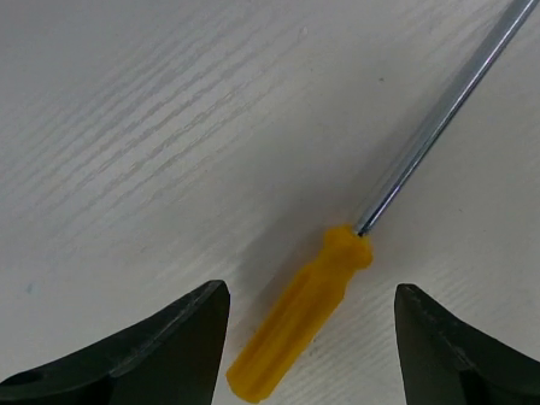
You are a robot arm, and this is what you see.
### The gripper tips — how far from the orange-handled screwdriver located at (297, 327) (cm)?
1.3 cm

